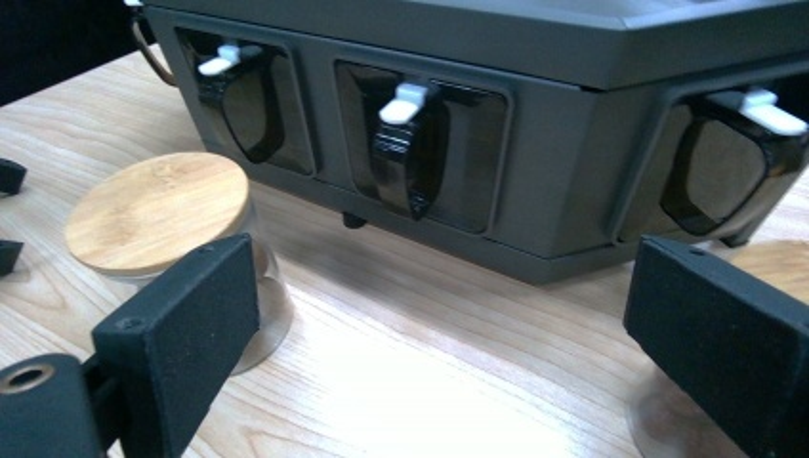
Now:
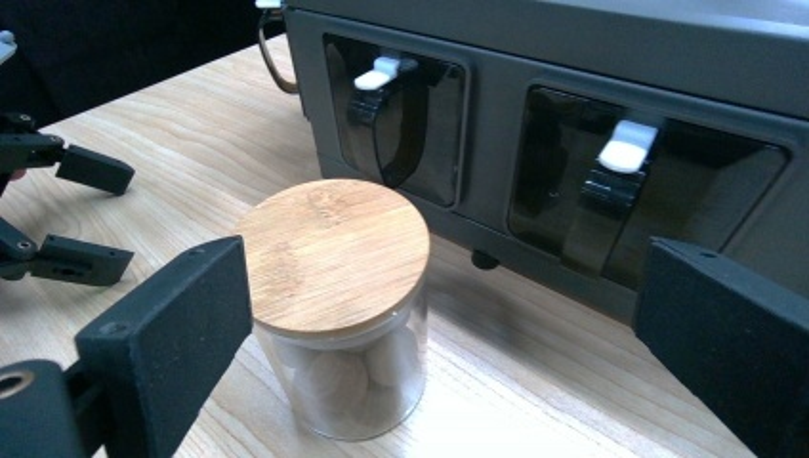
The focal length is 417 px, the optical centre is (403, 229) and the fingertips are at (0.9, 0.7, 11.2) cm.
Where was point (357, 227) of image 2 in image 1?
[188, 189]
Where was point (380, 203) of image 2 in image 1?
[213, 168]
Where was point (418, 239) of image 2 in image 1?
[236, 193]
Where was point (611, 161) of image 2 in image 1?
[388, 116]
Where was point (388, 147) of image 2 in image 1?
[253, 127]
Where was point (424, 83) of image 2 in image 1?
[264, 65]
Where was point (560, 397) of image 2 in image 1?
[403, 323]
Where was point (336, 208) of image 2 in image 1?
[174, 176]
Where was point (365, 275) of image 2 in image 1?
[186, 224]
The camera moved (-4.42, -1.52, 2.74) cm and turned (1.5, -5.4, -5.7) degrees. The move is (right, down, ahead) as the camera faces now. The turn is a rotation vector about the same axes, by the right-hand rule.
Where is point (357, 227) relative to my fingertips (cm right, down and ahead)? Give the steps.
Same point in image 1: (188, 189)
Lens distortion: small
With the camera's turn undone = (188, 189) rotated by (-1.5, 5.4, 5.7) degrees = (240, 183)
Parallax in x = 240 - 357 = -117 px
Pixels from centre = 240 - 403 = -163 px
Depth = (focal length * move right - pixels from centre * move ahead) / parallax = (417 * (-4.42) - (-163) * 2.74) / (-117) = (-1843.14 - (-446.62)) / (-117) = -1396.52 / (-117) = 11.9 cm
Right of the camera = (x - centre x) * depth / focal length = (357 - 403) * 11.9 / 417 = -1.3 cm
Down from the camera = (y - centre y) * depth / focal length = (227 - 229) * 11.9 / 417 = -0.1 cm
Offset = (right, down, depth) - fingertips = (-1.3, -0.1, 11.9) - (0.9, 0.7, 11.2) = (-2.2, -0.8, 0.7) cm
Between the fingers? maybe
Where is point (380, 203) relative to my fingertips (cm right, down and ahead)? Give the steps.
Same point in image 1: (213, 168)
Lens distortion: small
With the camera's turn undone = (213, 168) rotated by (-1.5, 5.4, 5.7) degrees = (265, 165)
Parallax in x = 265 - 380 = -115 px
Pixels from centre = 265 - 403 = -138 px
Depth = (focal length * move right - pixels from centre * move ahead) / parallax = (417 * (-4.42) - (-138) * 2.74) / (-115) = (-1843.14 - (-378.12)) / (-115) = -1465.02 / (-115) = 12.7 cm
Right of the camera = (x - centre x) * depth / focal length = (380 - 403) * 12.7 / 417 = -0.7 cm
Down from the camera = (y - centre y) * depth / focal length = (203 - 229) * 12.7 / 417 = -0.8 cm
Offset = (right, down, depth) - fingertips = (-0.7, -0.8, 12.7) - (0.9, 0.7, 11.2) = (-1.6, -1.5, 1.5) cm
Between the fingers? no
